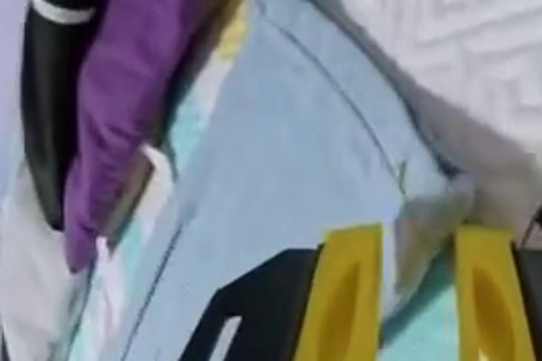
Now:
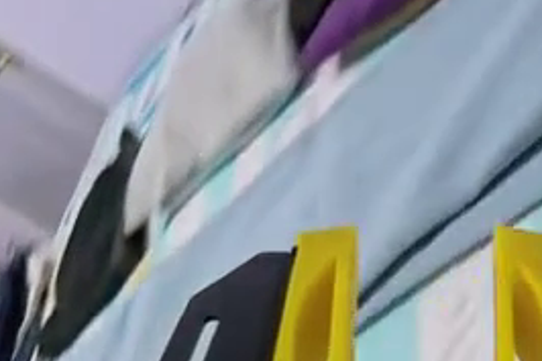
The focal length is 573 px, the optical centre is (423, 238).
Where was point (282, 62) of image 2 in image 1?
[57, 254]
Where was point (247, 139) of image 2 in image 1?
[78, 314]
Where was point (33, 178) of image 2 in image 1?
out of view
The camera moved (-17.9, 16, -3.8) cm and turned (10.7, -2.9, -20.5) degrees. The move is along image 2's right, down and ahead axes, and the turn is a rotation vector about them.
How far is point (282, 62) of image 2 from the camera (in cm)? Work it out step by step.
Same point in image 1: (57, 254)
Lens distortion: too large to triangulate
Depth: about 54.2 cm
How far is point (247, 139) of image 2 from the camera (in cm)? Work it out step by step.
Same point in image 1: (78, 314)
Lens distortion: too large to triangulate
Depth: about 59.8 cm
